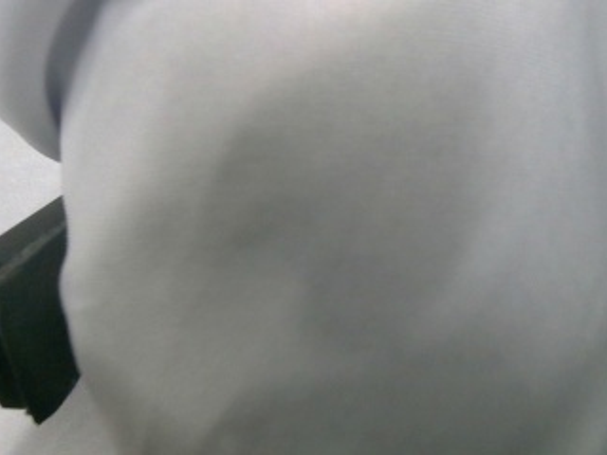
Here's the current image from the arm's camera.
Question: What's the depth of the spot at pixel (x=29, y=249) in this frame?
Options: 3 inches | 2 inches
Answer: 3 inches

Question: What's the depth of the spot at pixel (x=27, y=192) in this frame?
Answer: 4 inches

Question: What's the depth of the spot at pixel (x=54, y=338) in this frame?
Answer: 3 inches

